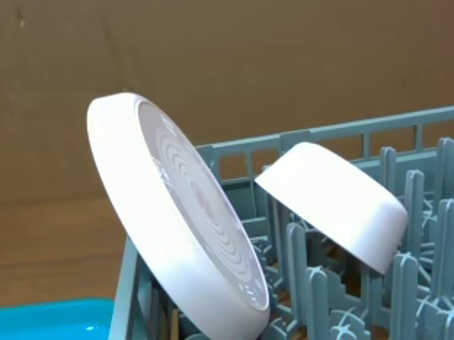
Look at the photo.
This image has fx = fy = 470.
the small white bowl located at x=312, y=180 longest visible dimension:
10.0 centimetres.
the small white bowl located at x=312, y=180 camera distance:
31.5 centimetres.
